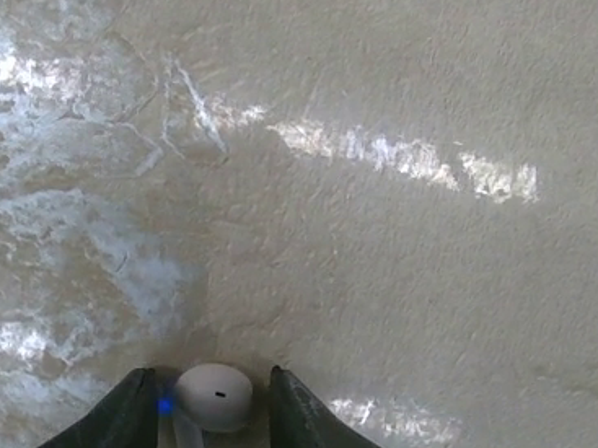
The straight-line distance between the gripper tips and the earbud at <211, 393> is 0.3 centimeters.
